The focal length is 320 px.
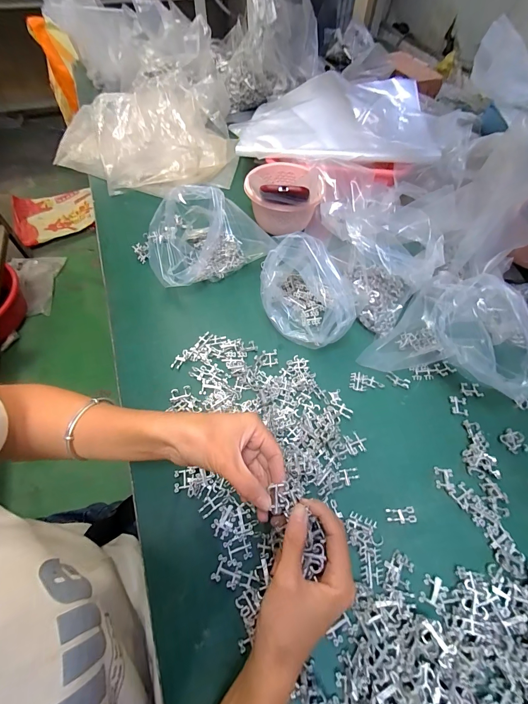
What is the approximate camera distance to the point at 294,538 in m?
0.260

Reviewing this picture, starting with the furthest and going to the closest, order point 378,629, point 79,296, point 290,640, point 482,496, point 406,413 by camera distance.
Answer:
point 79,296 > point 406,413 > point 482,496 > point 378,629 > point 290,640

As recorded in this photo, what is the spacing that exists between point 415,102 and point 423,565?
87.3 cm

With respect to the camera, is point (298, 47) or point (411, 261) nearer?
point (411, 261)

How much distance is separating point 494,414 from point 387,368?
155 millimetres

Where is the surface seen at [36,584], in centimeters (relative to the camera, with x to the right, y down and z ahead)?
(-13.9, 14.1, 19.8)

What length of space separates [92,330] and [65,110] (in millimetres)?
928

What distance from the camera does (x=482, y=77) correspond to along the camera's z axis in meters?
0.588

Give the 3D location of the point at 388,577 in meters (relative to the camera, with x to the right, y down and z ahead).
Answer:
(0.129, 0.232, 0.336)

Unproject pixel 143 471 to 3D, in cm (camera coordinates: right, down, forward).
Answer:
(-14.3, 14.0, 37.8)

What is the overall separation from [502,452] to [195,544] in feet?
1.308

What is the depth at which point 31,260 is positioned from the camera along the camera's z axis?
5.097 feet

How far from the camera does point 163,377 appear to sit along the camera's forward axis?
1.481ft

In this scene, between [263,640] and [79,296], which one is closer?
[263,640]

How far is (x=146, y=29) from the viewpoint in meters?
0.875

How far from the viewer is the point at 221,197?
0.466 meters

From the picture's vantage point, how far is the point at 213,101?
0.775 metres

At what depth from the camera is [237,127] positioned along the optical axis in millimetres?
693

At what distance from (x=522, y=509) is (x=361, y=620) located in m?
0.238

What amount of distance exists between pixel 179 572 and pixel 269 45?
1089 millimetres

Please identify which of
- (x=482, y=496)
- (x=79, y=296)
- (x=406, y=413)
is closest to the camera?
(x=482, y=496)

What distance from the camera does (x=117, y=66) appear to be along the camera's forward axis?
2.930ft
